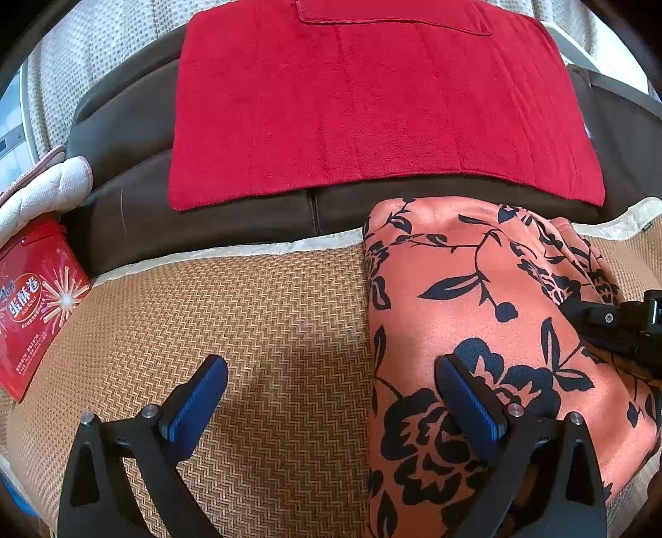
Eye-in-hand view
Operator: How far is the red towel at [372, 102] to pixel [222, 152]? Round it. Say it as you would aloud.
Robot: twenty-three centimetres
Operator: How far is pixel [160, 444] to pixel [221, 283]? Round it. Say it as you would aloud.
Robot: twenty-one centimetres
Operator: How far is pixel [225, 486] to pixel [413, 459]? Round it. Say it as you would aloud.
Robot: twelve centimetres
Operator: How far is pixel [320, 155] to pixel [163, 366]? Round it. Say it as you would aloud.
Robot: thirty-one centimetres
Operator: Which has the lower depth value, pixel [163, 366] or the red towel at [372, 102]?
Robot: pixel [163, 366]
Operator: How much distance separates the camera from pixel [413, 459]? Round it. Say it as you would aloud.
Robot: eight centimetres
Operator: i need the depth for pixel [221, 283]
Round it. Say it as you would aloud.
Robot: twenty-five centimetres
